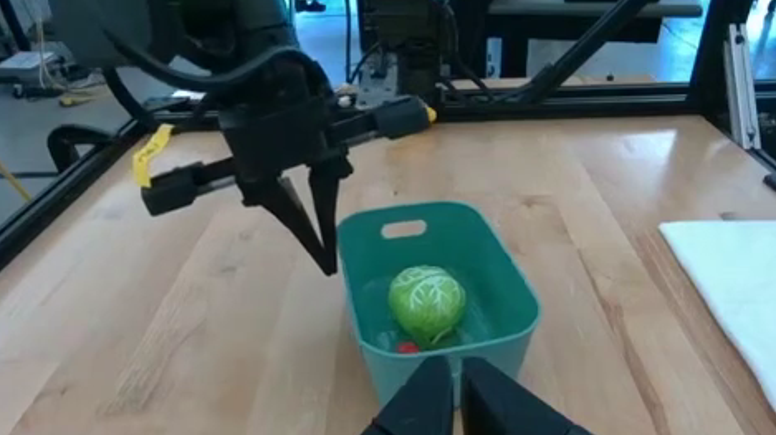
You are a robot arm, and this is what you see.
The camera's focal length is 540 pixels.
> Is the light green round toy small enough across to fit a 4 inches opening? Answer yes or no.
Yes
